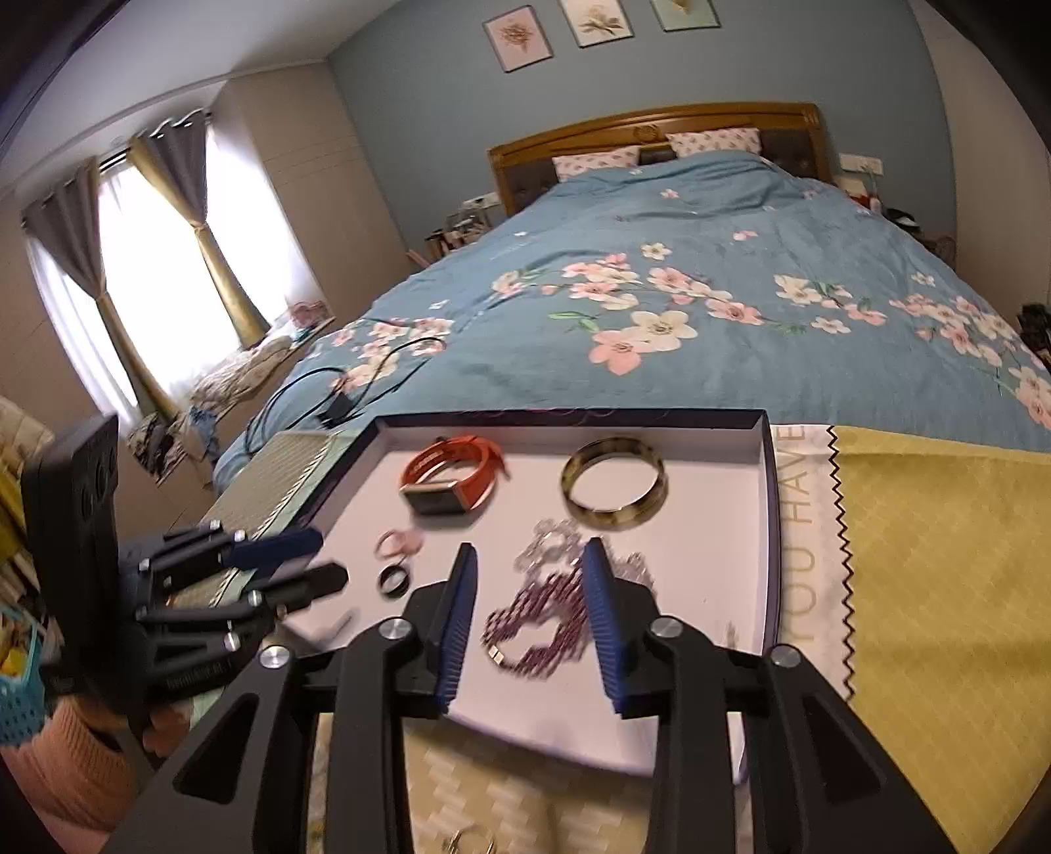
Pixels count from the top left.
<question>Planning a pinch grasp on the orange watch at (428, 496): how wide is it? A rough figure will do. Spell it out.</question>
<answer>Sixty-nine millimetres</answer>
<question>Give me the range from the camera to the orange watch at (428, 496). A rough figure will do. Spell it out.</question>
<answer>Two hundred fifty millimetres</answer>
<question>Checking: how far is the tray at (709, 546) from my camera right now? A rough figure will do. Spell it out.</question>
<answer>One hundred eighty-six millimetres</answer>
